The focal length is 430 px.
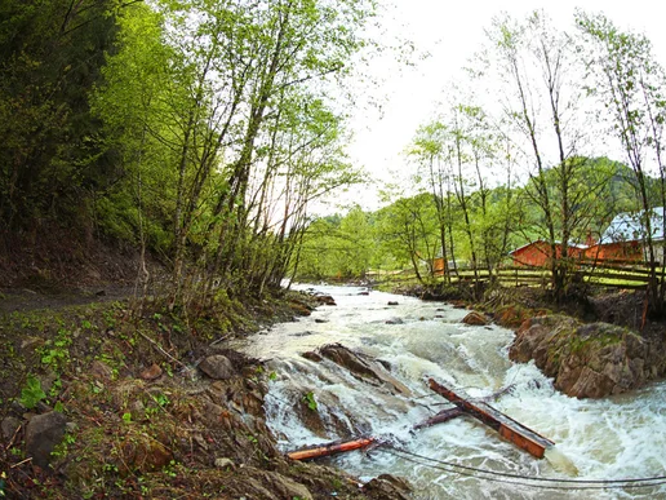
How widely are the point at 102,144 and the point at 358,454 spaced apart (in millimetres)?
11908

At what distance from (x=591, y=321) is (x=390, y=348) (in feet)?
25.5

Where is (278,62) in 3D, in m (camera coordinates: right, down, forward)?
(-1.30, -4.43, 10.24)

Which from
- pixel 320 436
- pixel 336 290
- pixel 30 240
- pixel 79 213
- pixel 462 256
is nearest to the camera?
pixel 320 436

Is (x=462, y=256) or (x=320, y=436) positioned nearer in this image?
(x=320, y=436)

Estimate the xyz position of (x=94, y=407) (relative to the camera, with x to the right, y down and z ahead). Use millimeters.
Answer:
(-2978, 1969, 5428)

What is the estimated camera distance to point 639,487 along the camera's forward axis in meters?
6.61

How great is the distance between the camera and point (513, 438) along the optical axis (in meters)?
7.82

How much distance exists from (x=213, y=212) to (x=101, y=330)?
3675mm

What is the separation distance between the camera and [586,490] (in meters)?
6.49

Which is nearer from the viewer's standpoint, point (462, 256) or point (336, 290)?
point (462, 256)

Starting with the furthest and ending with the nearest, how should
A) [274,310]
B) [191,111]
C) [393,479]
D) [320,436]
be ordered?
[274,310] → [191,111] → [320,436] → [393,479]

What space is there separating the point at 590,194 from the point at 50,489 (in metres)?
16.8

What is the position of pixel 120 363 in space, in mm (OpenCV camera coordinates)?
(-3761, 2012, 7687)

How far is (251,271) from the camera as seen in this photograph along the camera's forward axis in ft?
56.2

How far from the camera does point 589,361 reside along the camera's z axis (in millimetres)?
10650

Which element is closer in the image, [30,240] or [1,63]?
[1,63]

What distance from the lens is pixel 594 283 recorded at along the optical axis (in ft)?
50.3

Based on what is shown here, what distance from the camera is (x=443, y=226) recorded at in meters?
25.2

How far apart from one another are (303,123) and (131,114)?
3861 millimetres

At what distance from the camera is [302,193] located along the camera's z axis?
62.0ft

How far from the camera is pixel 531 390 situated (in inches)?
421

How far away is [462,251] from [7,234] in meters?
20.6
